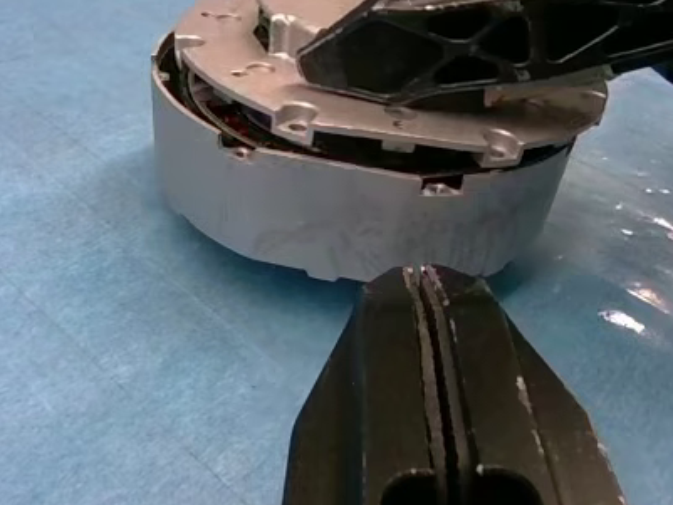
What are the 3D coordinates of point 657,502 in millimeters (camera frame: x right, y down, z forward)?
(55, 43, 115)

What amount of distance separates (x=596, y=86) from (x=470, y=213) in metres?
0.050

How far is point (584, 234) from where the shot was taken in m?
0.173

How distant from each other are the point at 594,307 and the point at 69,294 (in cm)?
11.4

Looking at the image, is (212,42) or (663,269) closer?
(212,42)

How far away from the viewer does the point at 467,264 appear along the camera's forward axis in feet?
0.428

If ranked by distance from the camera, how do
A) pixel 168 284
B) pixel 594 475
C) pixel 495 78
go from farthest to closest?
pixel 168 284
pixel 495 78
pixel 594 475

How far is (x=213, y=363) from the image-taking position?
0.125 meters

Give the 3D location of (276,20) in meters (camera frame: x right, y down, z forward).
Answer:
(-0.012, -0.045, 0.125)

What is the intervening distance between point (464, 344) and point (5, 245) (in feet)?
0.351

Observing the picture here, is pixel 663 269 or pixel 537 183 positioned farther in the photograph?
pixel 663 269

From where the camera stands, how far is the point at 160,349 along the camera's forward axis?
125mm

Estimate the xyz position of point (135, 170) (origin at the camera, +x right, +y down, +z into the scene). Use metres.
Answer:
(-0.051, -0.021, 0.168)

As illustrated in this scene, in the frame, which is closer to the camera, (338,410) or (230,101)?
(338,410)

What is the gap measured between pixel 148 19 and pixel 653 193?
0.629ft

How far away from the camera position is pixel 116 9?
0.832 feet

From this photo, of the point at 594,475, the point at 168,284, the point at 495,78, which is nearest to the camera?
the point at 594,475

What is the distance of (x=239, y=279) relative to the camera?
143 millimetres

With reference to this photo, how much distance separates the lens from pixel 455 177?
116mm

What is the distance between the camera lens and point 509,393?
0.067 meters

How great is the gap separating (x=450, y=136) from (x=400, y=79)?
0.51 inches

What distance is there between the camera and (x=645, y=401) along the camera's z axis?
13.2cm

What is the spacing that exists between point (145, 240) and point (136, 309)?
21 mm
